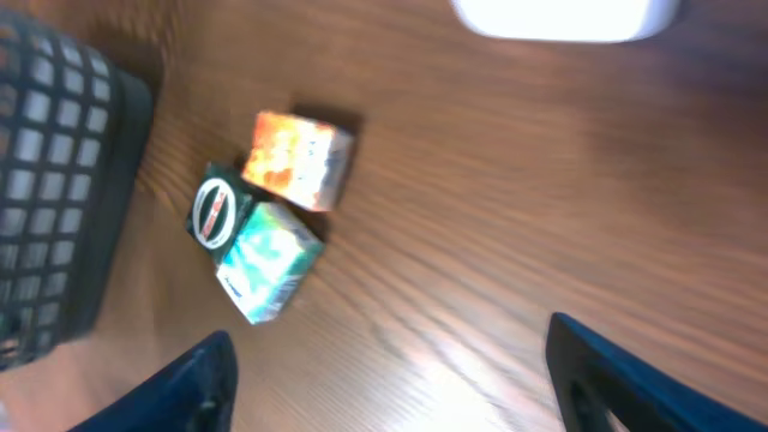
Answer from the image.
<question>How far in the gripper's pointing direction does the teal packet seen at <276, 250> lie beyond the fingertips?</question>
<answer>~15.8 cm</answer>
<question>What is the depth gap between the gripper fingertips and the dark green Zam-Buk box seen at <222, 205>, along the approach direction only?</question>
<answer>~20.4 cm</answer>
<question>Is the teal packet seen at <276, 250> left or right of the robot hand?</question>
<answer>Left</answer>
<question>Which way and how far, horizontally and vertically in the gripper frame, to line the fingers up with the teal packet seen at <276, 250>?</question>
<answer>7.1 cm left and 6.1 cm down</answer>
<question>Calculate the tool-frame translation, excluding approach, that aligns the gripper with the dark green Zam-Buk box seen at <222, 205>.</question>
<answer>12.4 cm left and 4.8 cm down</answer>
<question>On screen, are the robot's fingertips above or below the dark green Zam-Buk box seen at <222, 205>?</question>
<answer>Below</answer>
